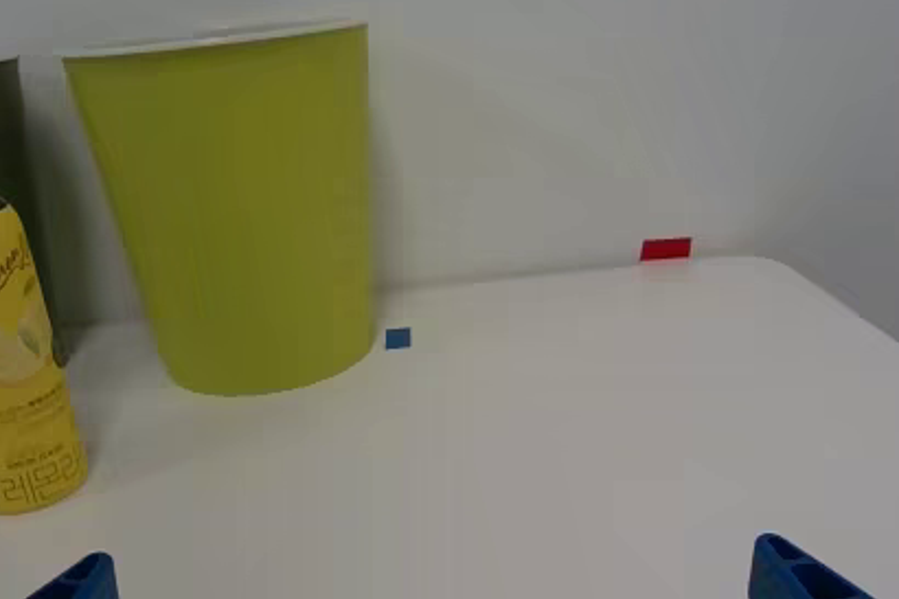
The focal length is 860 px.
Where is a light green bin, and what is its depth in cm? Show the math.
Location: (242, 202)
Endpoints: (213, 37), (257, 392)
Size in the image = √((257 - 213)² + (392 - 37)²) = 358 px
Real size ≈ 23.1 cm
Distance = focal length × real size / size in the image = 860 × 23.1 / 358 = 55.5 cm
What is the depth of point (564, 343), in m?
0.62
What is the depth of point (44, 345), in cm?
45.7
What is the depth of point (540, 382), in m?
0.56
